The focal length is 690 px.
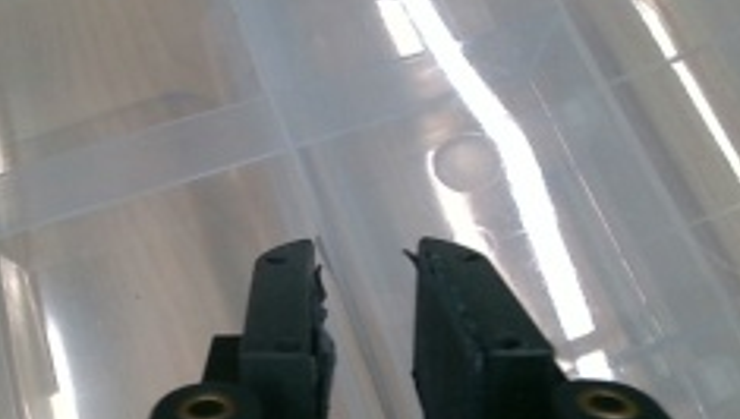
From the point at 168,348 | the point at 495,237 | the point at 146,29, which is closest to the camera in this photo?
the point at 168,348

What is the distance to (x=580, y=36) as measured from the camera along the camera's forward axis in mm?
357

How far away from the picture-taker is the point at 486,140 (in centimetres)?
33.1

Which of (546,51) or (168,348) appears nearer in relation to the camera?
(168,348)

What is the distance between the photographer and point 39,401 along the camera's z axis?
268mm

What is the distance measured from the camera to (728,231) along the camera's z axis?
320mm

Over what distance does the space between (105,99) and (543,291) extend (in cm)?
22.4

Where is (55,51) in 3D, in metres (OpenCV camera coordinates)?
(-0.159, -0.079, 0.335)

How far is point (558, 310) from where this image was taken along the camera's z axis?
11.80 inches

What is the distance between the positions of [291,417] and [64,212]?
10.27 inches

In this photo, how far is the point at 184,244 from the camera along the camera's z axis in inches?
11.77

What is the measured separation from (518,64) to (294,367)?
11.72 inches

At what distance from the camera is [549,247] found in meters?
0.31

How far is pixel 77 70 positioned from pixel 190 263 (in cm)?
12.0

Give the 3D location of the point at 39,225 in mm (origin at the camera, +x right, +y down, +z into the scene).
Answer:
(-150, 7, 298)

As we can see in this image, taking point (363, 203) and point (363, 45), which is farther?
point (363, 45)

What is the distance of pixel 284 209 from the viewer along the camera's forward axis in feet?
1.02

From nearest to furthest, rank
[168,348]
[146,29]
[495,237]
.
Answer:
[168,348] < [495,237] < [146,29]

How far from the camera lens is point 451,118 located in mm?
334

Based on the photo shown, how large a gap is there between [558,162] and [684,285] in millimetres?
77

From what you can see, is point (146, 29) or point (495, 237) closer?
point (495, 237)

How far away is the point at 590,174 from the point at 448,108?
7.2cm

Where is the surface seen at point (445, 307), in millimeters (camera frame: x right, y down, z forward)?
(9, 12, 86)
